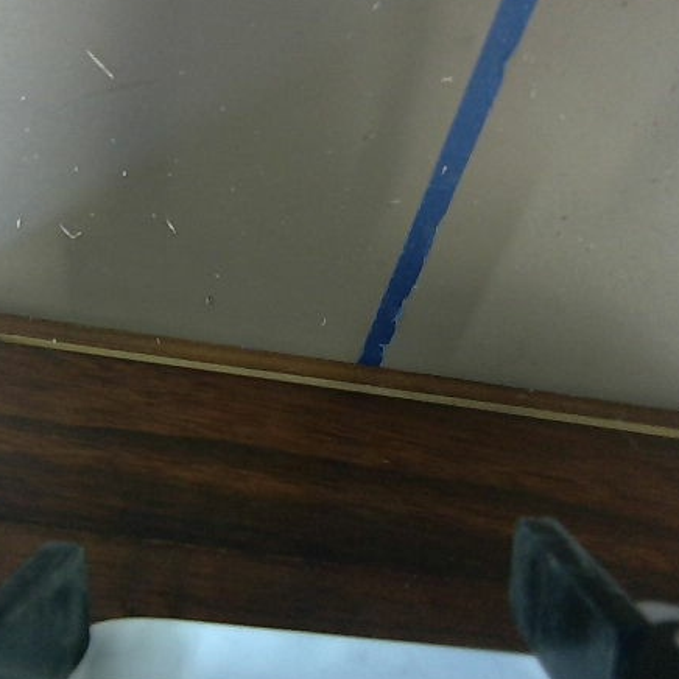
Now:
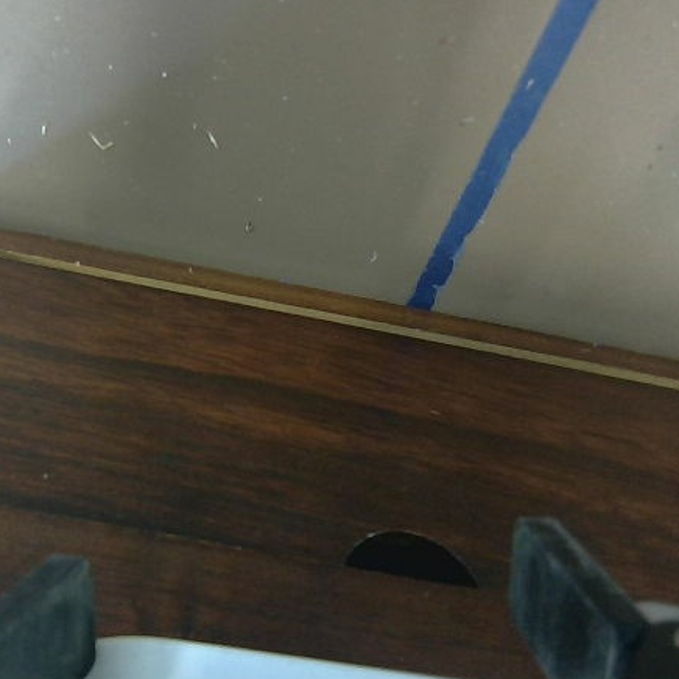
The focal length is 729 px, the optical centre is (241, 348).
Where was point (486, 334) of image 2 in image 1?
[431, 385]
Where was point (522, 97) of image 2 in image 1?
[440, 180]
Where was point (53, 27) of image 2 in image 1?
[24, 137]
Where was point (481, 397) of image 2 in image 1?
[428, 445]
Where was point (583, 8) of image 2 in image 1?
[483, 106]
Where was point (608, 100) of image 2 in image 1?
[514, 180]
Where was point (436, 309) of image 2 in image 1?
[385, 365]
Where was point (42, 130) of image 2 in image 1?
[17, 223]
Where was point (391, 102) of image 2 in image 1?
[326, 188]
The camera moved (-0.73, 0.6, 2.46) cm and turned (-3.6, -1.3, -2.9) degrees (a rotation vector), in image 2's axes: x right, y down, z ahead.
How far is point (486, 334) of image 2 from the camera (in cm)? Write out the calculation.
In image 1: (431, 385)
Lens distortion: small
Without the rotation = (431, 385) rotated by (3.6, 1.3, 2.9) degrees = (447, 349)
Shift in x = 447 − 486 = -39 px
Pixels from centre = 447 − 241 = 206 px
Depth = (focal length × move right − pixels from centre × move ahead) ÷ shift = (729 × (-0.73) − 206 × 2.46) ÷ (-39) = (-532.17 − 506.76) ÷ (-39) = -1038.93 ÷ (-39) = 26.6 cm
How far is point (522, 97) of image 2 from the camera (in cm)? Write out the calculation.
In image 1: (440, 180)
Lens distortion: small
Without the rotation = (440, 180) rotated by (3.6, 1.3, 2.9) degrees = (471, 141)
Shift in x = 471 − 522 = -51 px
Pixels from centre = 471 − 241 = 230 px
Depth = (focal length × move right − pixels from centre × move ahead) ÷ shift = (729 × (-0.73) − 230 × 2.46) ÷ (-51) = (-532.17 − 565.8) ÷ (-51) = -1097.97 ÷ (-51) = 21.5 cm
